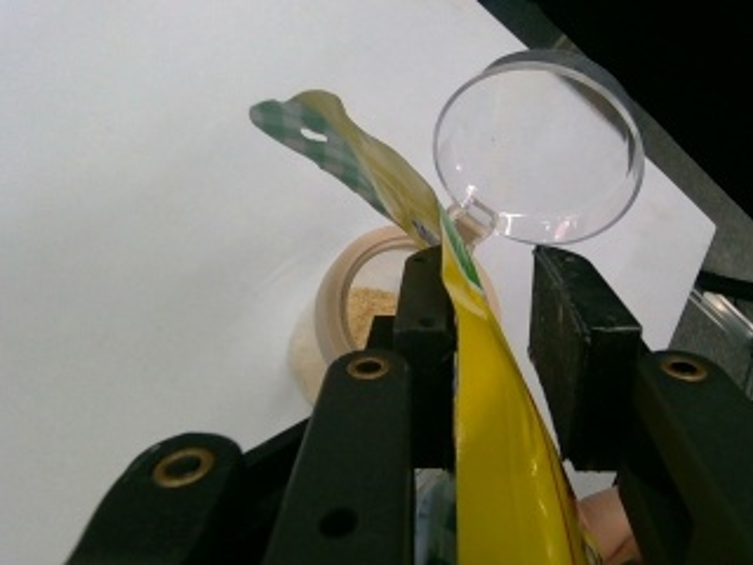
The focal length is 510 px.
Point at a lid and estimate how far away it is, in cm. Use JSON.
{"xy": [540, 147], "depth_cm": 19.8}
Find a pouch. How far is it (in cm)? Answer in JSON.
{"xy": [497, 434], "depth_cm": 7.4}
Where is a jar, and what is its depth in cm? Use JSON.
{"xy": [356, 309], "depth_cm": 21.9}
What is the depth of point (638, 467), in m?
0.077
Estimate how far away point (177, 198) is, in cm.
27.8
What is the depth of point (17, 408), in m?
0.222
